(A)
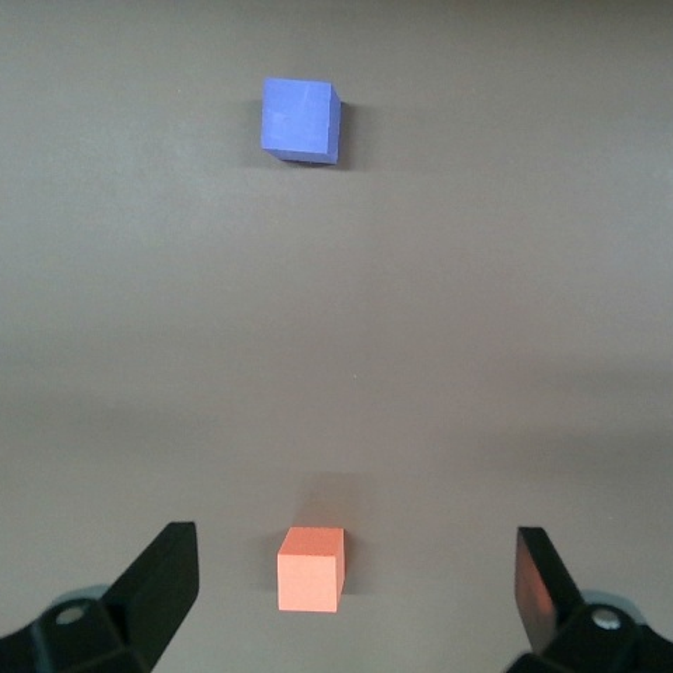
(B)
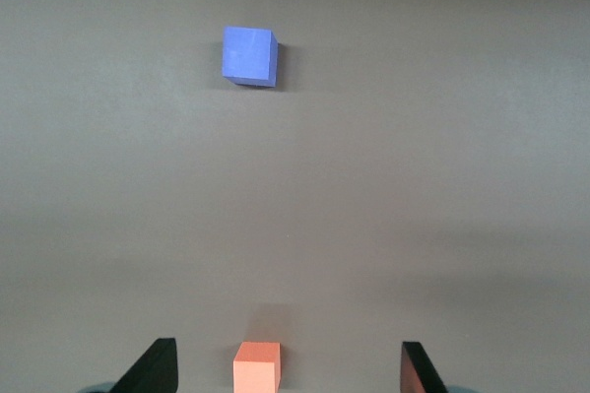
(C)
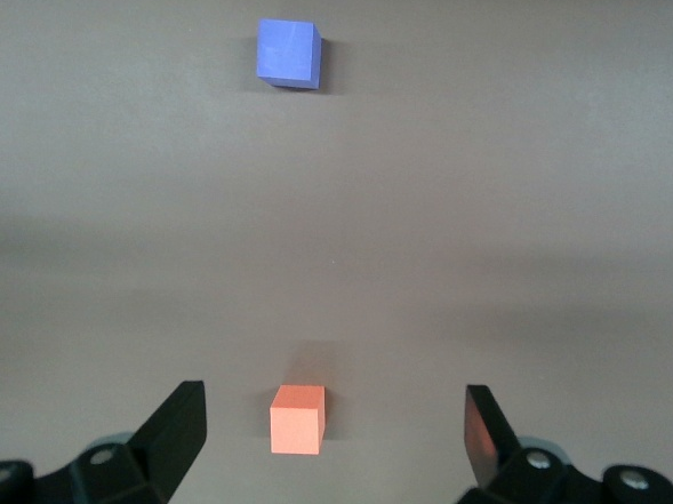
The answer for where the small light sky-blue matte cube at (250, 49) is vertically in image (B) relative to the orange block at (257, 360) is up.
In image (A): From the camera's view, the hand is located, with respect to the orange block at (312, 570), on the right.
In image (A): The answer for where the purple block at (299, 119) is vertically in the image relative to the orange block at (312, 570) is up.
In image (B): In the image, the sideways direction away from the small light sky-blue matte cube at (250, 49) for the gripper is right.
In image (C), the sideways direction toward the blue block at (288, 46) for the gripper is left.
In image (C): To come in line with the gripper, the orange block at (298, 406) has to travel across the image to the right.
